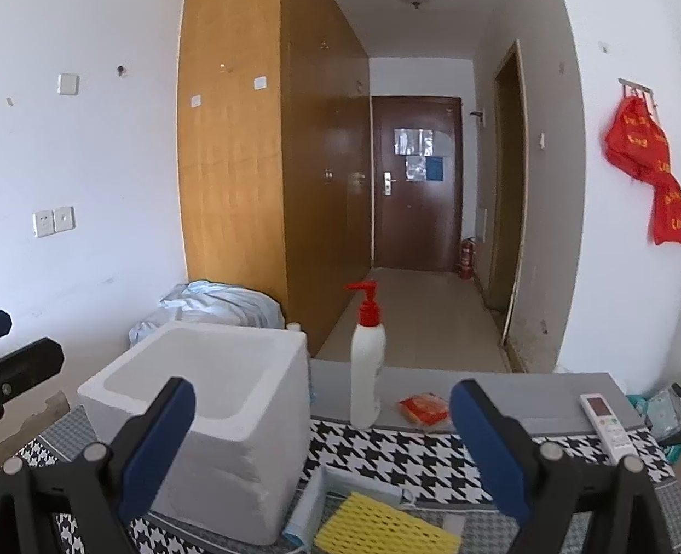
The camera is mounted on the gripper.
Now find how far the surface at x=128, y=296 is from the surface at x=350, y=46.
2.64 m
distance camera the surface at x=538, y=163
1.54 m
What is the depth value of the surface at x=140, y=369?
0.29 m
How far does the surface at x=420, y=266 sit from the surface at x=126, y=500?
3.97 m
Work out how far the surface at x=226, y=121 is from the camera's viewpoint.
1.39 m
